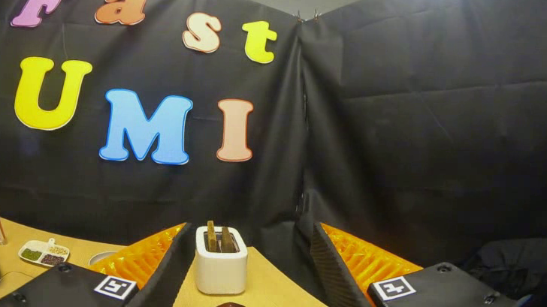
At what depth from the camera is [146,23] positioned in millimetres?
837

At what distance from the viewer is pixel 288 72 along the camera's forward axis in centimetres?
125.2

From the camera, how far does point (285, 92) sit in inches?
48.14

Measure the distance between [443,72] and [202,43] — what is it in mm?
1080

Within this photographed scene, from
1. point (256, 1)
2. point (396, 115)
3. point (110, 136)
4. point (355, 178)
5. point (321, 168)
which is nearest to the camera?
point (110, 136)

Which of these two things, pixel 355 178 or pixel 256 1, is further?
pixel 256 1

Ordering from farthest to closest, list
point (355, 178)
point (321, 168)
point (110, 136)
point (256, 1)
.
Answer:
point (256, 1) → point (321, 168) → point (355, 178) → point (110, 136)

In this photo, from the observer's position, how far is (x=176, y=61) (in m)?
0.936

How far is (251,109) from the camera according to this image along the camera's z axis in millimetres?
1140

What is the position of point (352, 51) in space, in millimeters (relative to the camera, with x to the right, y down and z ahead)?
(401, -551, 1045)

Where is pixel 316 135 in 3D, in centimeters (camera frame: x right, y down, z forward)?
(20.8, -9.4, 114.7)

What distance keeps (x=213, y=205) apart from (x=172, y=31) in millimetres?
925

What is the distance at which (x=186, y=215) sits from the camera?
0.950m

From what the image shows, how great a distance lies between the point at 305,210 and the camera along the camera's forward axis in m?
1.101

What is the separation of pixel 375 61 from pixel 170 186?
107.0cm

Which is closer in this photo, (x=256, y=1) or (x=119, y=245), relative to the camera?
(x=119, y=245)

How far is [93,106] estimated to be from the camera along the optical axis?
2.374 ft

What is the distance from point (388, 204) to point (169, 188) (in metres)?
0.861

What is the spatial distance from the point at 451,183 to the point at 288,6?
157.9cm

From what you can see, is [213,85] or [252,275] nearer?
[252,275]

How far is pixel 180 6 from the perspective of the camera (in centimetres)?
93.9

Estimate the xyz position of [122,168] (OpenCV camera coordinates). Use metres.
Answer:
(-0.573, 0.084, 0.799)

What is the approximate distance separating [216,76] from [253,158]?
475 millimetres
